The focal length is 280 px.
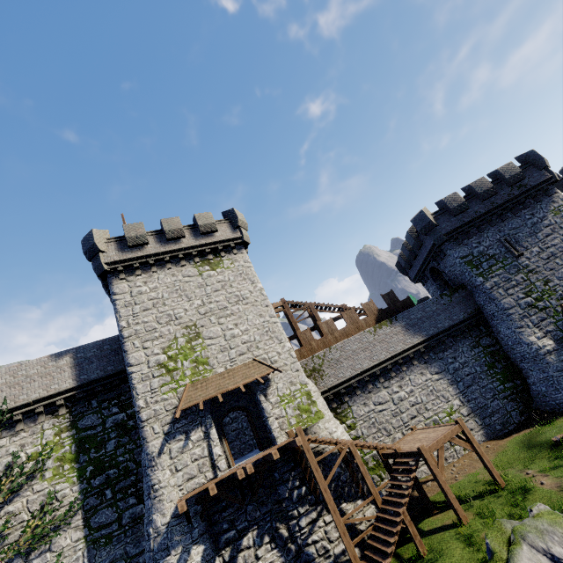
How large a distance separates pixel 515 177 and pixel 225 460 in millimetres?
29833

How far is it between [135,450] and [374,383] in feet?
53.2

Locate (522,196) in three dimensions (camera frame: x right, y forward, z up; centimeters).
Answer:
(1958, 2283, 688)

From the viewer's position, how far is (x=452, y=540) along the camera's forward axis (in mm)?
11875

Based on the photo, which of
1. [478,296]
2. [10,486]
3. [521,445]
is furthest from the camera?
[478,296]

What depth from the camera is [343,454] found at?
1464 centimetres

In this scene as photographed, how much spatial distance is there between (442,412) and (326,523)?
11.2 m

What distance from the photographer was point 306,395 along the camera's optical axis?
17672 millimetres

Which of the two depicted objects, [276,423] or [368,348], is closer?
[276,423]

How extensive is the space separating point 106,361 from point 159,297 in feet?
17.2

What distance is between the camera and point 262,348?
61.1ft

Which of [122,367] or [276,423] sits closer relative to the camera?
[276,423]

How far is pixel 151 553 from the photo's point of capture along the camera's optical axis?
40.6 ft

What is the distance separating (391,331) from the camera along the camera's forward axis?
72.2ft

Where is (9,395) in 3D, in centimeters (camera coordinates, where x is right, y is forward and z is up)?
(-1566, 1619, -655)

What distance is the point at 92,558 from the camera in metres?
14.0

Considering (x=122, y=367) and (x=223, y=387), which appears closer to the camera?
(x=223, y=387)

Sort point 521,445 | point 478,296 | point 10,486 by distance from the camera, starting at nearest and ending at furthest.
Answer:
1. point 10,486
2. point 521,445
3. point 478,296

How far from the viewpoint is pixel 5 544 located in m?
13.5

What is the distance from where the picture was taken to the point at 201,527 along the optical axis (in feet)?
43.9

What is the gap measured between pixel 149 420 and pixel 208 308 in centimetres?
725

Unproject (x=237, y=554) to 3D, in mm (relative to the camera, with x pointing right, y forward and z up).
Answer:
(-2051, 13258, -12864)

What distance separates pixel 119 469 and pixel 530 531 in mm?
18857
